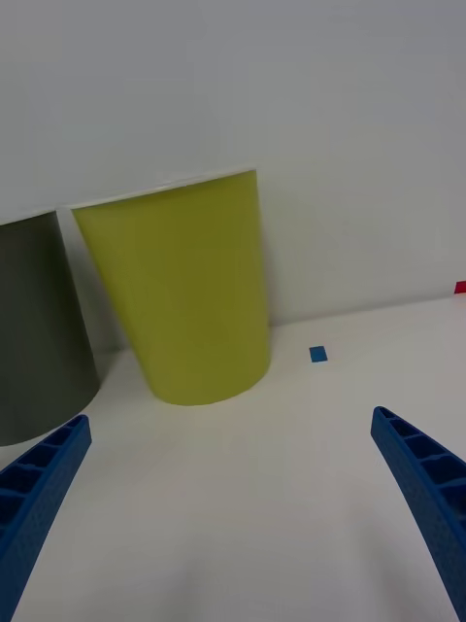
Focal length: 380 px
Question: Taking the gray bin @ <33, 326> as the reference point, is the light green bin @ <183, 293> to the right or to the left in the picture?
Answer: right

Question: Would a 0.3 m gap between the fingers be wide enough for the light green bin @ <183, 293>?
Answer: Yes.

